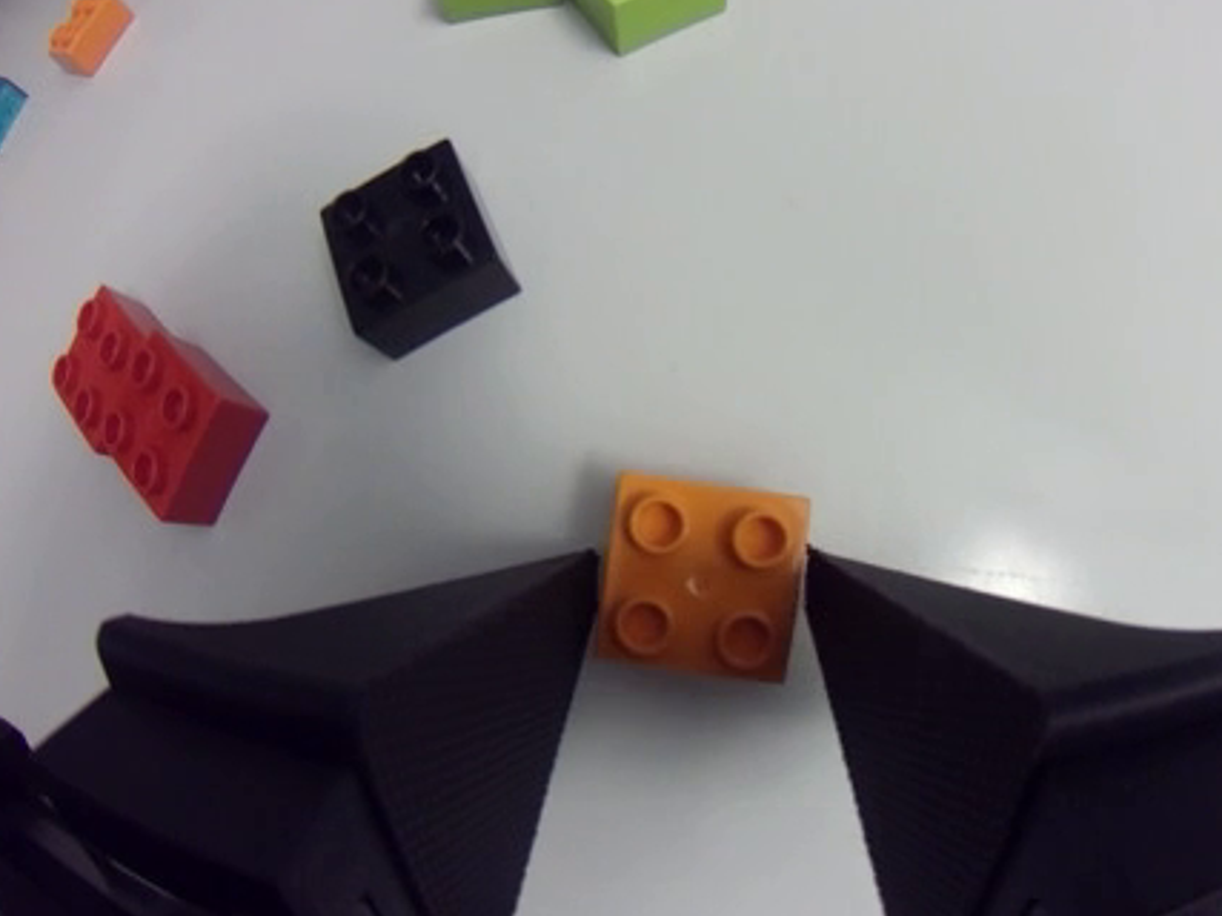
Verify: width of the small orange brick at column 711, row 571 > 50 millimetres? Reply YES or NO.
NO
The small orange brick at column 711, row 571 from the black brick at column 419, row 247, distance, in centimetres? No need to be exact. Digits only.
8
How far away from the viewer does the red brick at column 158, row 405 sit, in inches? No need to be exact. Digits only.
4
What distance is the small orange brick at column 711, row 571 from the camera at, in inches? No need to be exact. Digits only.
4
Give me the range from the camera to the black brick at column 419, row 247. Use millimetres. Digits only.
110
